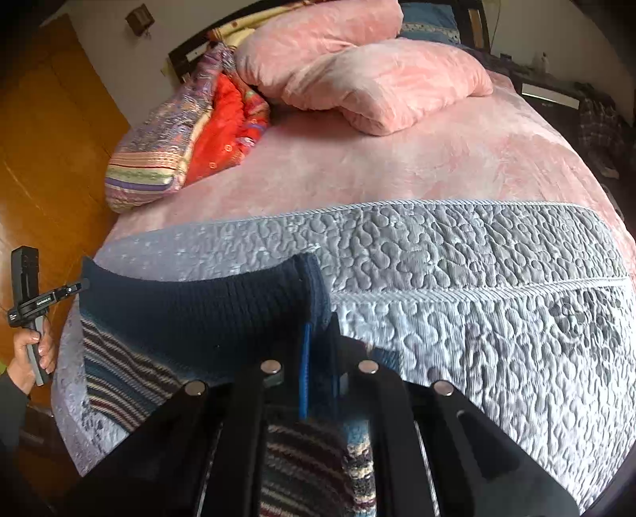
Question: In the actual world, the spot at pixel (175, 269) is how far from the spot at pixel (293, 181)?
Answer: I'd say 294 millimeters.

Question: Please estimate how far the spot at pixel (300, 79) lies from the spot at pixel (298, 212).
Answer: About 390 millimeters.

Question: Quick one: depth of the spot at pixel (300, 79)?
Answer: The camera is 484 millimeters from the spot at pixel (300, 79).

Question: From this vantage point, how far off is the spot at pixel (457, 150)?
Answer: 357 millimeters from the camera.

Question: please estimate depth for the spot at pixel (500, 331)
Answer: About 196 millimeters from the camera.

